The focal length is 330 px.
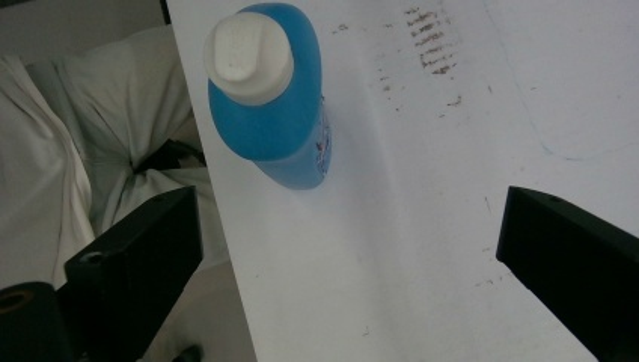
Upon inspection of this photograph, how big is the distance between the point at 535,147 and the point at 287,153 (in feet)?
0.836

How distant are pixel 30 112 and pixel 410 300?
0.488 meters

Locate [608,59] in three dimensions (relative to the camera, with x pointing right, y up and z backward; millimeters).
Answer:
(265, 111, -299)

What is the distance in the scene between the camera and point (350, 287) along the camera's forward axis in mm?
292

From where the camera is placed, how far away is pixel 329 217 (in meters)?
0.300

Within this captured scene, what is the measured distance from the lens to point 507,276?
0.284m

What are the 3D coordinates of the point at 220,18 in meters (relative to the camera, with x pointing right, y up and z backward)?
(-0.099, 0.163, -0.328)

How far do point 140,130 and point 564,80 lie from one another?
0.525 metres

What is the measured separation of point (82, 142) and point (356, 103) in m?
0.365

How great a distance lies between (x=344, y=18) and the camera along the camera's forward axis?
319mm

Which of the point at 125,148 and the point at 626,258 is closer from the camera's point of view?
the point at 626,258

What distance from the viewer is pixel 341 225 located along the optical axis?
29.8 centimetres

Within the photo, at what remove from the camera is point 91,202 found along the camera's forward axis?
0.419 meters

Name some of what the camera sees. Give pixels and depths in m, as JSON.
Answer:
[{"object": "blue bottle", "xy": [272, 97], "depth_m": 0.128}]

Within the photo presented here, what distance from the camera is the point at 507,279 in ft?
0.929

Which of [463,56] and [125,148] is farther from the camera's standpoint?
[125,148]

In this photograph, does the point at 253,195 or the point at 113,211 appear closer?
the point at 253,195

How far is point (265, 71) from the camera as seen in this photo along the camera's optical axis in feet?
0.377
